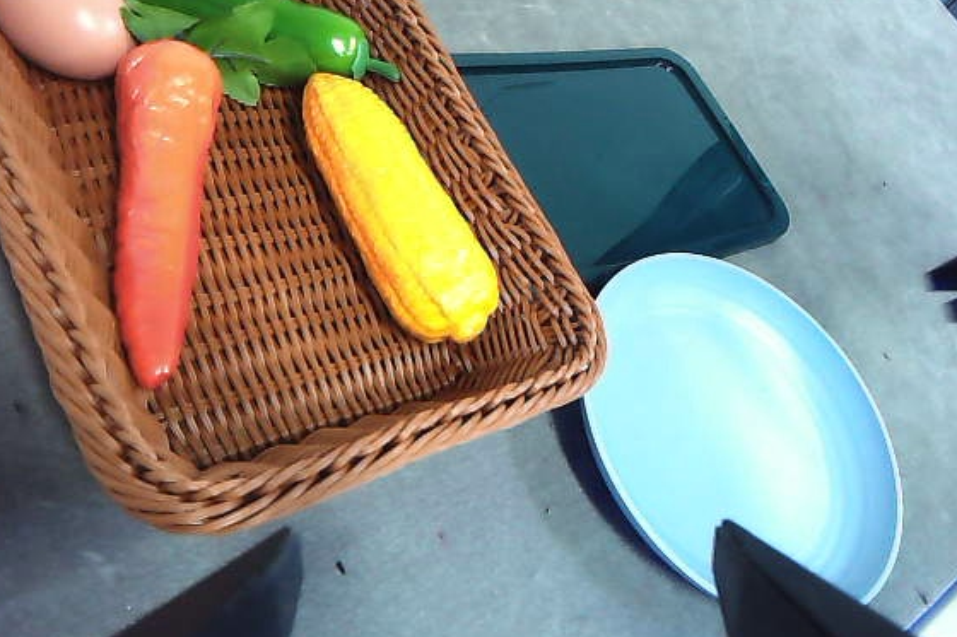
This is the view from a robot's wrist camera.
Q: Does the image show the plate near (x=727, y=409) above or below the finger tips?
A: The plate near (x=727, y=409) appears above the finger tips in the image.
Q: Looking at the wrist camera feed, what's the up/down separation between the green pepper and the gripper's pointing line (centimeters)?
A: On the wrist cam picture, the green pepper is away from where the fingers aim, vertically, by 8.2 cm up.
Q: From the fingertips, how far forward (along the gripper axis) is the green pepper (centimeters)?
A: Projected onto the approach axis, the distance from the fingertips to the green pepper comes to 27.3 cm.
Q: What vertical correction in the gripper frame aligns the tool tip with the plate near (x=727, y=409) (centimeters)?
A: For the arm to point straight at the plate near (x=727, y=409), its up/down shift in the gripper frame is 10.4 cm down.
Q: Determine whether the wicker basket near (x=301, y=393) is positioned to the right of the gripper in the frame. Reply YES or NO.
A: NO
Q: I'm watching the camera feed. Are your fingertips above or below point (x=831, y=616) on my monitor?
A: In the image, the fingertips are above point (x=831, y=616).
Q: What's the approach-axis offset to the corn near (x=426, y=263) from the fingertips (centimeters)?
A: Moving straight along its axis, the tool tip reaches the level of the corn after 19.6 cm.
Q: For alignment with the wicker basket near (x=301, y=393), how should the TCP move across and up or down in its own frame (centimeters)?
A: The sideways and vertical offset from the gripper's axis to the wicker basket near (x=301, y=393) is 8.3 cm left and 4.8 cm down.
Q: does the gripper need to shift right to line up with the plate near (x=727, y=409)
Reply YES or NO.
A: YES
